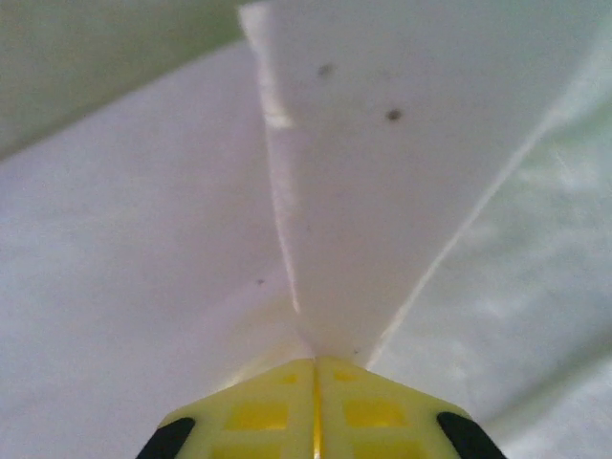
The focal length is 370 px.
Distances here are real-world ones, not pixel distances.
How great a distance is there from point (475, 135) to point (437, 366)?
2.80 inches

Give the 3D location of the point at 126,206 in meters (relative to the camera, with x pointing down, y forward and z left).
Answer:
(-0.007, 0.108, 0.053)

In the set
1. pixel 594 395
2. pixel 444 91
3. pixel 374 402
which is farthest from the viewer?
pixel 594 395

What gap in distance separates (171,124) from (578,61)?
112 millimetres

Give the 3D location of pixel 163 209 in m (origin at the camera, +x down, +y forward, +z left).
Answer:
(-0.006, 0.108, 0.042)

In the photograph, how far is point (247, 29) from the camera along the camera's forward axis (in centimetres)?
9.8

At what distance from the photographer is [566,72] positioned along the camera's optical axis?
10.0 cm

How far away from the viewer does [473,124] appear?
100 mm

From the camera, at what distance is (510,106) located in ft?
0.330

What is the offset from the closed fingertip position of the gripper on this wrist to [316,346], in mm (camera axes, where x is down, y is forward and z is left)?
(-2, 18, -1)

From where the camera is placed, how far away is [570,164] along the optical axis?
0.105 m

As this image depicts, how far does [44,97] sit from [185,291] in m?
0.067

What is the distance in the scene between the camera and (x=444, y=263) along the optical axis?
4.30 inches

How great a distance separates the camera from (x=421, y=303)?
113 millimetres

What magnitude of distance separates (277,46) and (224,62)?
0.015 m

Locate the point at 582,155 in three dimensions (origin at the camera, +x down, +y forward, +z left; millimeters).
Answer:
(-21, 104, -77)

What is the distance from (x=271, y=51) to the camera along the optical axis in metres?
0.098

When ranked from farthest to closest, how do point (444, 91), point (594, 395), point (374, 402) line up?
point (594, 395) > point (444, 91) > point (374, 402)

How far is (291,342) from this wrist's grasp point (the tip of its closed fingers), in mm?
21

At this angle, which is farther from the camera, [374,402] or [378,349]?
[378,349]

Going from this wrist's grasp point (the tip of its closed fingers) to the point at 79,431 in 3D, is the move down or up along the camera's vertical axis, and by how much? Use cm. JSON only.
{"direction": "down", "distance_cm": 3.1}

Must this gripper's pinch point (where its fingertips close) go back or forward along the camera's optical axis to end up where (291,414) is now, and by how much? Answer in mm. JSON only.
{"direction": "back", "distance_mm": 28}

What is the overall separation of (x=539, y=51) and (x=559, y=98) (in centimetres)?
1.4

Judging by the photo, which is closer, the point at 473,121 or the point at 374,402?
the point at 374,402

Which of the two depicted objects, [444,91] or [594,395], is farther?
[594,395]

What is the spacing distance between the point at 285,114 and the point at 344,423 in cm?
7.3

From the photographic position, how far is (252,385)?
0.248 feet
